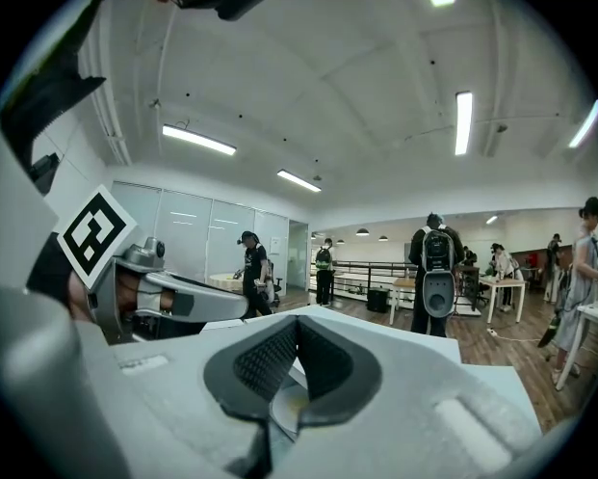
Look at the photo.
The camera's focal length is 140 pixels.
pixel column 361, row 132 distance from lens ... 237.7 centimeters
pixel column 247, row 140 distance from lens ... 269.1 centimeters
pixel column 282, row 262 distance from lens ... 401.6 centimeters
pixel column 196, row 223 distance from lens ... 266.9 centimeters
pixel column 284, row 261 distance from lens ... 406.2 centimeters
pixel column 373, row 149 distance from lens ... 277.0 centimeters
